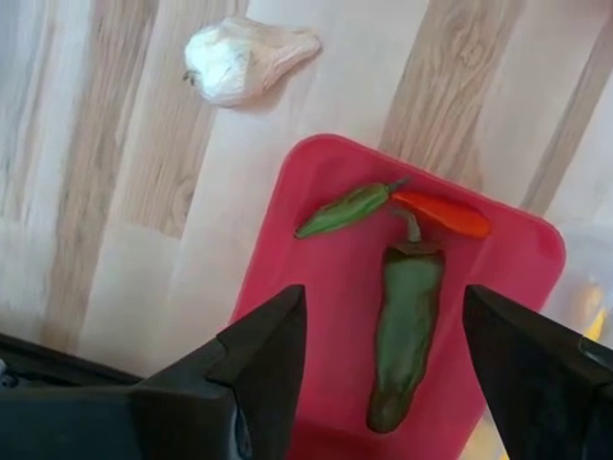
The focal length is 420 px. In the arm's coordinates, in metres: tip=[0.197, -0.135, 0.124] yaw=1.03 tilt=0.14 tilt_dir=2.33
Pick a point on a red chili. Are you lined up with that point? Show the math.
Red chili: at (442, 214)
Spot straight below the gripper: (359, 221)
Offset right in the picture ≈ 0.045 m
Offset up in the picture ≈ 0.005 m
Picture right, in the arm's axes = (cos(yaw), sin(yaw)) = (cos(1.03), sin(1.03)) = (0.515, 0.857)
Picture up, in the arm's axes = (-sin(yaw), cos(yaw)) = (-0.857, 0.515)
Move = offset right × picture right + offset up × picture up = 0.045 × (0.515, 0.857) + 0.005 × (-0.857, 0.515) = (0.019, 0.041) m
Goal = tip + move = (0.197, -0.135) + (0.019, 0.041) = (0.216, -0.094) m
Length of the move = √(0.019² + 0.041²) = 0.045 m
Lined up (within 0.02 m)? 0.045 ≥ 0.02, so no
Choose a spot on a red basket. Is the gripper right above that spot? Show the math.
Red basket: at (332, 179)
Spot straight below the gripper: (359, 221)
Offset right in the picture ≈ -0.015 m
Offset up in the picture ≈ 0.023 m
Picture right, in the arm's axes = (cos(yaw), sin(yaw)) = (cos(1.03), sin(1.03)) = (0.515, 0.857)
Picture up, in the arm's axes = (-sin(yaw), cos(yaw)) = (-0.857, 0.515)
Move = offset right × picture right + offset up × picture up = -0.015 × (0.515, 0.857) + 0.023 × (-0.857, 0.515) = (-0.027, -0.001) m
Goal = tip + move = (0.197, -0.135) + (-0.027, -0.001) = (0.170, -0.136) m
Length of the move = √((-0.027)² + (-0.001)²) = 0.027 m
Lined up (within 0.02 m)? 0.027 ≥ 0.02, so no
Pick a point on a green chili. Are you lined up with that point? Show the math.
Green chili: at (342, 210)
Spot straight below the gripper: (359, 221)
Offset right in the picture ≈ -0.009 m
Offset up in the picture ≈ 0.007 m
Picture right, in the arm's axes = (cos(yaw), sin(yaw)) = (cos(1.03), sin(1.03)) = (0.515, 0.857)
Picture up, in the arm's axes = (-sin(yaw), cos(yaw)) = (-0.857, 0.515)
Move = offset right × picture right + offset up × picture up = -0.009 × (0.515, 0.857) + 0.007 × (-0.857, 0.515) = (-0.011, -0.004) m
Goal = tip + move = (0.197, -0.135) + (-0.011, -0.004) = (0.186, -0.139) m
Length of the move = √((-0.011)² + (-0.004)²) = 0.012 m
Lined up (within 0.02 m)? 0.012 < 0.02, so yes
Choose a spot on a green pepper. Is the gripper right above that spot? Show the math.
Green pepper: at (406, 334)
Spot straight below the gripper: (359, 221)
Offset right in the picture ≈ 0.024 m
Offset up in the picture ≈ -0.056 m
Picture right, in the arm's axes = (cos(yaw), sin(yaw)) = (cos(1.03), sin(1.03)) = (0.515, 0.857)
Picture up, in the arm's axes = (-sin(yaw), cos(yaw)) = (-0.857, 0.515)
Move = offset right × picture right + offset up × picture up = 0.024 × (0.515, 0.857) + (-0.056) × (-0.857, 0.515) = (0.060, -0.008) m
Goal = tip + move = (0.197, -0.135) + (0.060, -0.008) = (0.257, -0.143) m
Length of the move = √(0.060² + (-0.008)²) = 0.061 m
Lined up (within 0.02 m)? 0.061 ≥ 0.02, so no
